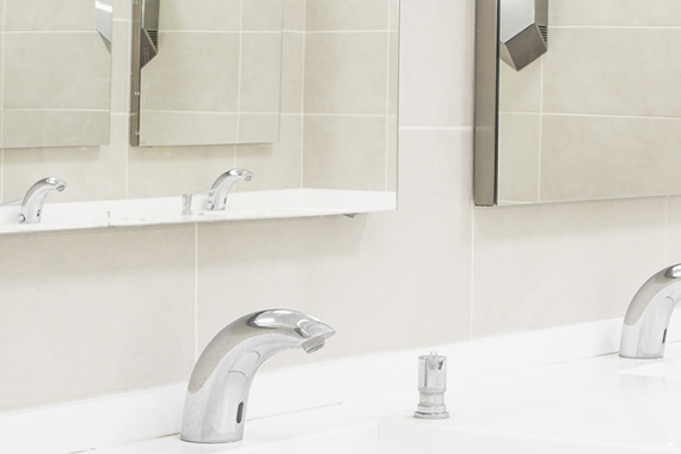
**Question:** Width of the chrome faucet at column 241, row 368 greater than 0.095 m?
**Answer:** No

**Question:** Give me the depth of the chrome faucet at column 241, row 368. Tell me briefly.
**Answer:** Roughly 2.0 m.

